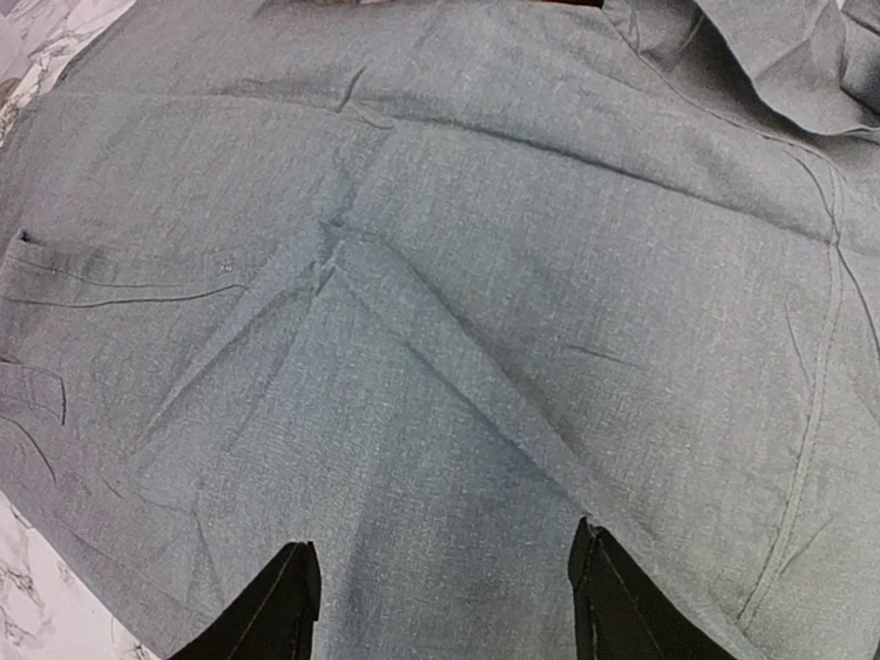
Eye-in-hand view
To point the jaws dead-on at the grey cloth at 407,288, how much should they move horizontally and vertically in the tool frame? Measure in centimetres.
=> left by 1, up by 2
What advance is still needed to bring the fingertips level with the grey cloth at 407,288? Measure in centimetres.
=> 11
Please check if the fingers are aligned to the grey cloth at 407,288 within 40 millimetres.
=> Yes
